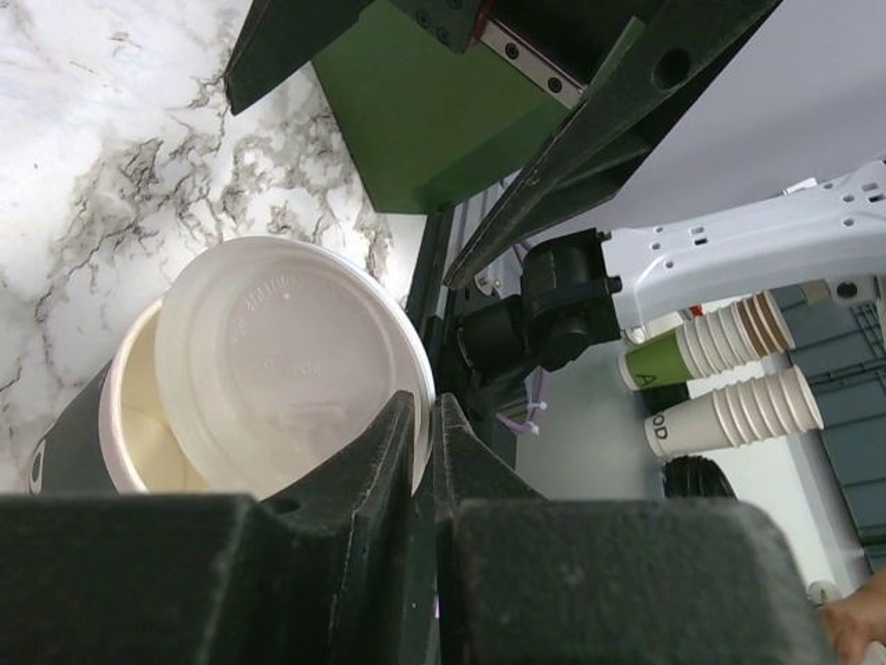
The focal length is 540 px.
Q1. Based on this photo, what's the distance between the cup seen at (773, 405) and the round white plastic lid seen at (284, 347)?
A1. 72.5 cm

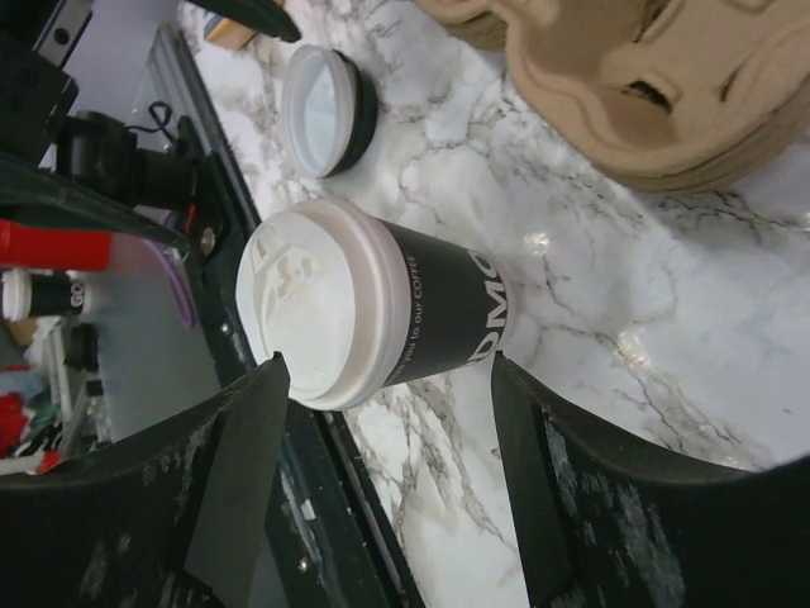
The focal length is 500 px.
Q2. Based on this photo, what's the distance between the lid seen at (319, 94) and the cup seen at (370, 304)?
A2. 25.3 cm

